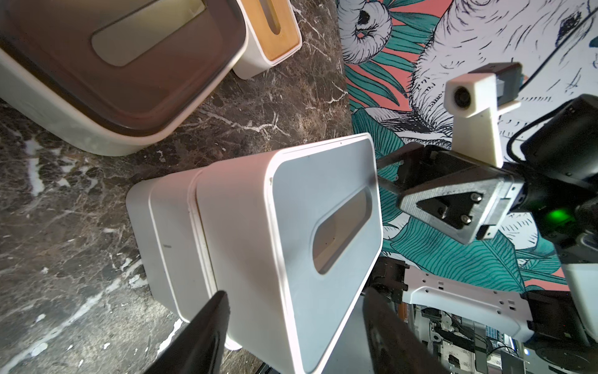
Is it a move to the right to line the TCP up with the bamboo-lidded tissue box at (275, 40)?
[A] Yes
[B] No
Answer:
[B] No
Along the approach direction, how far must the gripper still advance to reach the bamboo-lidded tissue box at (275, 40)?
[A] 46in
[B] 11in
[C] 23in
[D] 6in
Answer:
[B] 11in
